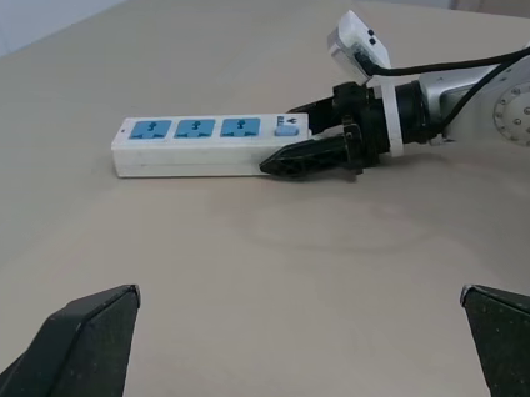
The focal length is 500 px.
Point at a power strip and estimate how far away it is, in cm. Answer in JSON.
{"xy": [174, 145], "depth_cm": 43.4}
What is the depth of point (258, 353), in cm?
29.8
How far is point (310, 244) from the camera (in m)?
0.368
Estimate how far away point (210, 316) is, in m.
0.322
